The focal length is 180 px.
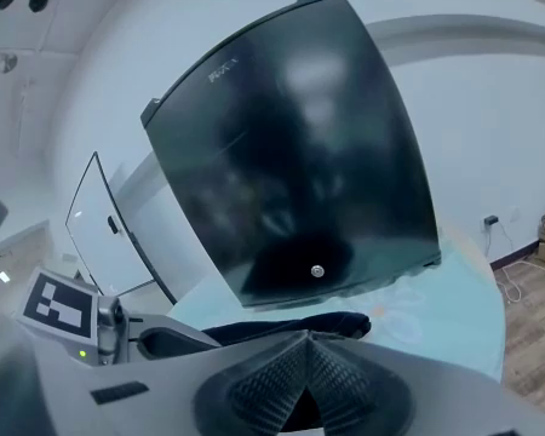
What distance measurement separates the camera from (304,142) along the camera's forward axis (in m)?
0.234

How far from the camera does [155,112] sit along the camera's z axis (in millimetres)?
296

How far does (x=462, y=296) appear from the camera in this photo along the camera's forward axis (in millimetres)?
152

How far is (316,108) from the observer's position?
0.217 m

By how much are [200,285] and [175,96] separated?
713 millimetres

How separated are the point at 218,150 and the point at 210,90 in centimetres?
9.3

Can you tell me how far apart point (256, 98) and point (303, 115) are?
7.0 cm

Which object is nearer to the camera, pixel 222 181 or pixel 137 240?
pixel 222 181

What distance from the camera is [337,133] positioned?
0.718ft

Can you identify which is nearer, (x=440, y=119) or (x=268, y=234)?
(x=268, y=234)

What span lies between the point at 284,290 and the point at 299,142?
24.8cm

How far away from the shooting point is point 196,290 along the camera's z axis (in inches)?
28.71

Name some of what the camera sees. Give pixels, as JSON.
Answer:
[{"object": "bag", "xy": [296, 326]}]

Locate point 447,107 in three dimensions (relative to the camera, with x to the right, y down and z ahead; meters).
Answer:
(0.779, -0.563, 0.560)

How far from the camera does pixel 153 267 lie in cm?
102.5

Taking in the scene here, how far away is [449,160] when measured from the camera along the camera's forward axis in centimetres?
62.1

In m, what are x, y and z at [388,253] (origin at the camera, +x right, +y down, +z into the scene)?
(0.176, 0.052, 0.240)

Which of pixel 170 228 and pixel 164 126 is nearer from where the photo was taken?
pixel 164 126
